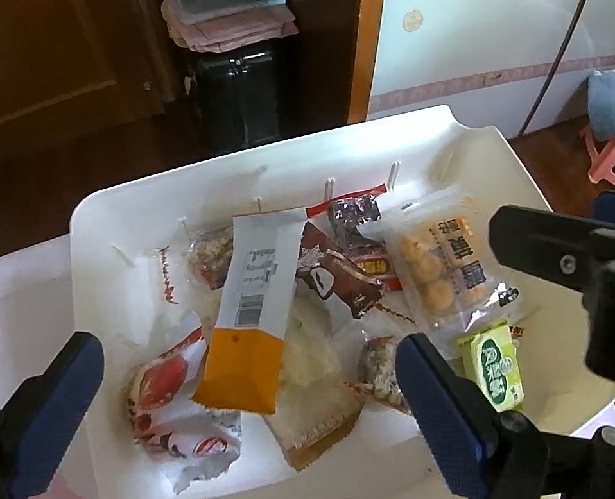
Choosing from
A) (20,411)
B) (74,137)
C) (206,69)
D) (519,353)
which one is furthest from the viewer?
(74,137)

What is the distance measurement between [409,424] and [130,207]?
24.6cm

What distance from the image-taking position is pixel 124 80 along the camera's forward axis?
109.8 cm

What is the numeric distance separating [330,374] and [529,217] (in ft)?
0.563

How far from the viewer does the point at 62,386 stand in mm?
76

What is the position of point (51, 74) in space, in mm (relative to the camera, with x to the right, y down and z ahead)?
(-782, -551, 953)

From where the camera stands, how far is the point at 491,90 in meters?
0.977

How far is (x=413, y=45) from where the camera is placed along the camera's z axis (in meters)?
0.731

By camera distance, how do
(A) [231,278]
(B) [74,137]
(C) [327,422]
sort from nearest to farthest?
(A) [231,278] < (C) [327,422] < (B) [74,137]

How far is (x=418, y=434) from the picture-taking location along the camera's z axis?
0.825 ft

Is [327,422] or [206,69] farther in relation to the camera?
[206,69]

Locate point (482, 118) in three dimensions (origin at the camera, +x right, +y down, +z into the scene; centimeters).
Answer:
(55.3, -39.0, 109.1)

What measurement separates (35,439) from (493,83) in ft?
3.861

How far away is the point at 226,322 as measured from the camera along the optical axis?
20.7cm

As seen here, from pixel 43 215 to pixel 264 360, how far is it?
1192 millimetres

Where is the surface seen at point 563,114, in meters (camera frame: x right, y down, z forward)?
(1.077, -0.521, 1.305)

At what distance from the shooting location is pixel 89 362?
91 mm

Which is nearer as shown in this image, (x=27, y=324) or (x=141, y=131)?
(x=27, y=324)

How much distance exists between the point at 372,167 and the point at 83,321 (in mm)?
236

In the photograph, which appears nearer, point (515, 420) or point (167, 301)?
point (515, 420)

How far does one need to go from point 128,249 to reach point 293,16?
2.556ft

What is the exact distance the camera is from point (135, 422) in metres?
0.190

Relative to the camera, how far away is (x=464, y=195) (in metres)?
0.325
